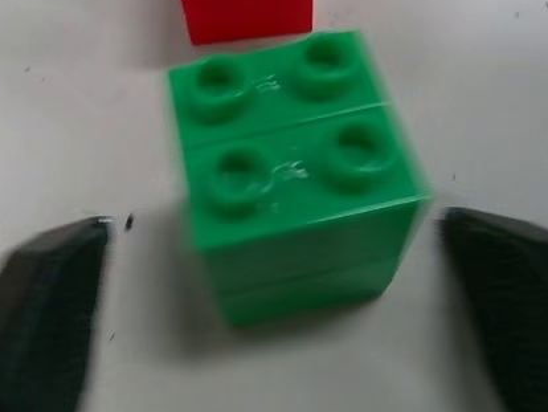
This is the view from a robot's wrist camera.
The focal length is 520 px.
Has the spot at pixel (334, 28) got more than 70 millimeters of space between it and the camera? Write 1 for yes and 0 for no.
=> 1
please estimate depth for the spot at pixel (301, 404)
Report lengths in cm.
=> In this image, the depth of the spot at pixel (301, 404) is roughly 9.1 centimeters.
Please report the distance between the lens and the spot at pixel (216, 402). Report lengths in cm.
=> In camera coordinates, the spot at pixel (216, 402) has a depth of 9.1 centimeters.
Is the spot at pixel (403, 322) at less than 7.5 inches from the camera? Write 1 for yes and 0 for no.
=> 1
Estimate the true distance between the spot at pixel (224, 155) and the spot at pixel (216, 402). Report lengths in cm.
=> The segment joining the spot at pixel (224, 155) and the spot at pixel (216, 402) has a length of 4.4 centimeters.
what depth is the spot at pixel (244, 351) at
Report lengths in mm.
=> From the lens, the spot at pixel (244, 351) is about 95 millimeters away.
